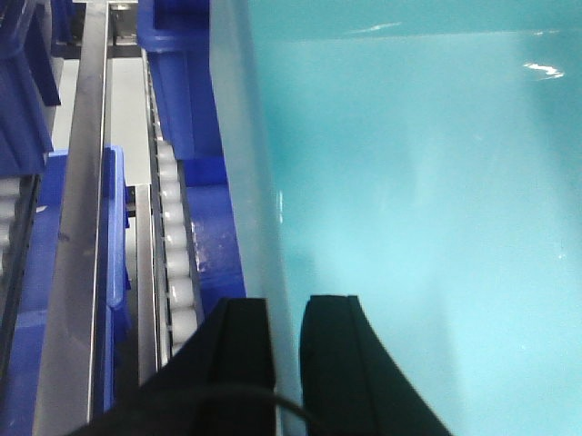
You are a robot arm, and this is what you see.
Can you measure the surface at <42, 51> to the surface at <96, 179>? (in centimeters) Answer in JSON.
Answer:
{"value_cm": 19.5}
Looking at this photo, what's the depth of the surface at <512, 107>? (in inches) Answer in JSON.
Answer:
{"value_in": 9.0}
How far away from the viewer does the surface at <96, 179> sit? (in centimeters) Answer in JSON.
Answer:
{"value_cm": 47.5}
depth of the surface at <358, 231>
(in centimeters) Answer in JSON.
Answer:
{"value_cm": 20.2}
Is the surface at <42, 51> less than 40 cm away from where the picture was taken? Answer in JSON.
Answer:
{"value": false}
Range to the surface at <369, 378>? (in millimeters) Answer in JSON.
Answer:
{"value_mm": 81}
